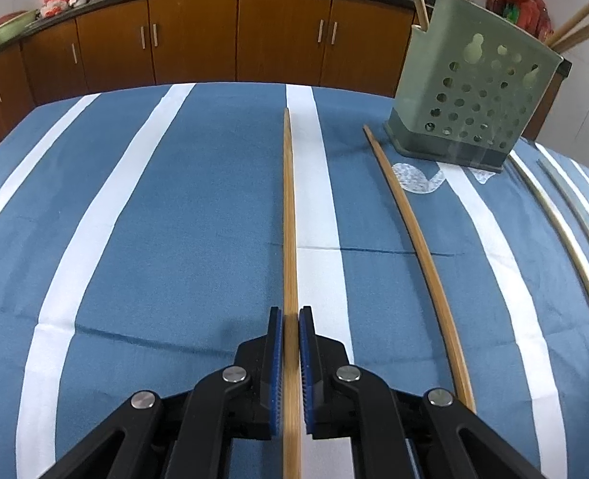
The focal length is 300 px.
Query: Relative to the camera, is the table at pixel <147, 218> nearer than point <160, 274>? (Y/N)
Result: N
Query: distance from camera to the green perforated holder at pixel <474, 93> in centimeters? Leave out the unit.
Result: 18.3
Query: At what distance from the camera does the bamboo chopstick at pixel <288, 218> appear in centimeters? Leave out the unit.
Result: 16.9
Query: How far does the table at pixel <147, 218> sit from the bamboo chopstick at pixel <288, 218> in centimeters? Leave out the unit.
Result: 8.5
